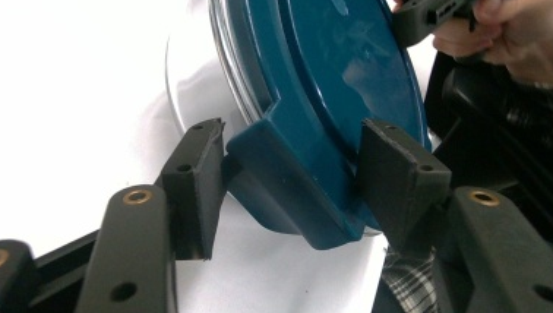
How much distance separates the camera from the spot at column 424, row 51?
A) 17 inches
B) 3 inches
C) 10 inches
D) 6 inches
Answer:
A) 17 inches
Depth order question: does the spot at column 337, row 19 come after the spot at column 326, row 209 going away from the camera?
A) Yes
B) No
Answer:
A) Yes
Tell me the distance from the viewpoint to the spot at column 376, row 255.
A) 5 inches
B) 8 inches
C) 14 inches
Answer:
B) 8 inches
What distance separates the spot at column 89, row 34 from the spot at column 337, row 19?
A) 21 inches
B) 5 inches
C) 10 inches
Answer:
B) 5 inches
